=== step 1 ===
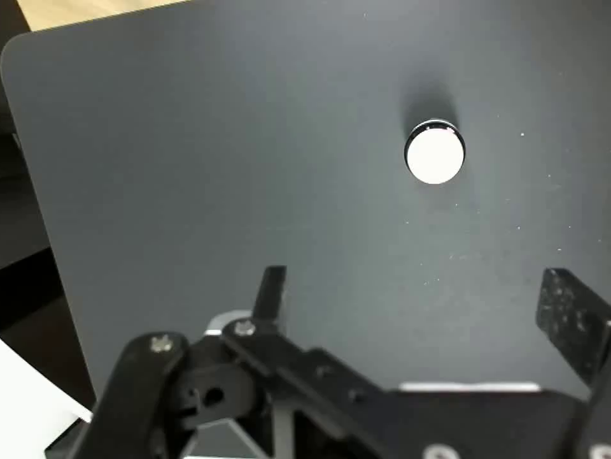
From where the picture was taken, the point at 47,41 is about 65.1 centimeters away.
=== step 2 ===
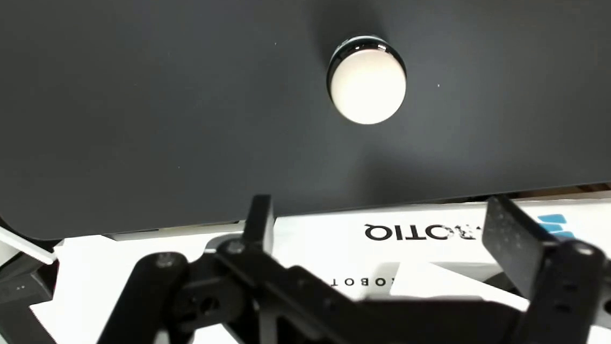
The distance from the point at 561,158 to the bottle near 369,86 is 26.4 centimeters.
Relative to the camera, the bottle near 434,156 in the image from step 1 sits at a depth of 46.2 centimeters.
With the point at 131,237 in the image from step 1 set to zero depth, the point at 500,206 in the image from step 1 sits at -14.2 centimeters.
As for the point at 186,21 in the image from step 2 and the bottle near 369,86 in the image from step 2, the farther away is the point at 186,21 in the image from step 2.
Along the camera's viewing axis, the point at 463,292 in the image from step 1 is 61.8 centimeters out.
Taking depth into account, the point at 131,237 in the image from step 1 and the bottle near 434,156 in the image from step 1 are 47.3 centimeters apart.
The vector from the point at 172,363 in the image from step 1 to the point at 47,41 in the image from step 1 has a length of 69.5 centimeters.
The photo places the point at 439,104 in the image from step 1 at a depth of 55.4 centimeters.
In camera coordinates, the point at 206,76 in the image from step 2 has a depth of 40.4 centimeters.
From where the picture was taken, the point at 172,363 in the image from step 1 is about 10.2 centimeters away.
